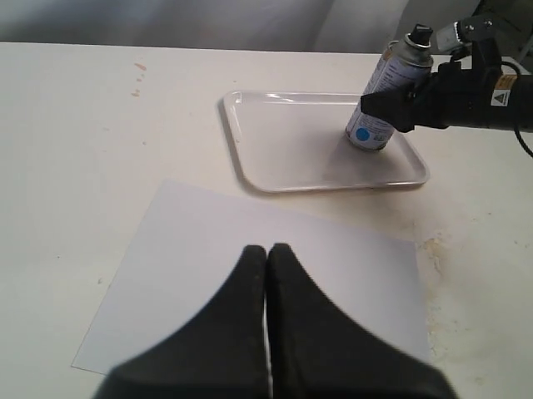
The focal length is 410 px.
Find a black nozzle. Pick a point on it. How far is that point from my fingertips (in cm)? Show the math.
Where the fingertips would meet: at (270, 290), depth ≈ 12.0 cm
Black nozzle: at (420, 35), depth ≈ 46.2 cm
Forward = object depth − fingertip depth = 46.2 − 12.0 = 34.2 cm
Right of the fingertips ≈ 17.3 cm
Down from the fingertips ≈ -19.5 cm
Distance = √(forward² + right² + down²) = √(34.2² + 17.3² + (-19.5)²) = 43.0 cm
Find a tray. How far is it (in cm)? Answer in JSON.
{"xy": [293, 147], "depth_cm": 54.9}
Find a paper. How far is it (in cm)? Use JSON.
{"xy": [193, 234], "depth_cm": 42.2}
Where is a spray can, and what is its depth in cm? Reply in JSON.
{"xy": [405, 62], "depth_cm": 46.7}
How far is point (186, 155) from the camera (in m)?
0.50
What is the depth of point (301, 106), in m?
0.62
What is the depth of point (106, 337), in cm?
33.7
